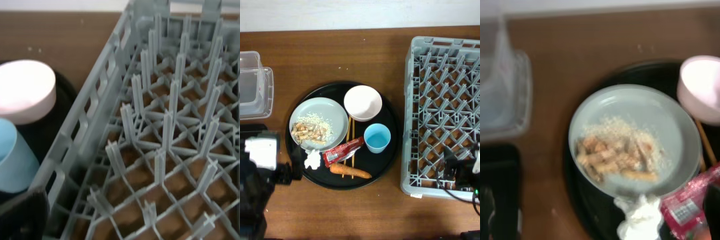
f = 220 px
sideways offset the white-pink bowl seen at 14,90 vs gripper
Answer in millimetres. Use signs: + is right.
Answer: -249
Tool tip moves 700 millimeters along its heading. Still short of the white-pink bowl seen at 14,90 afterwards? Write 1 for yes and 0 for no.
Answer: 0
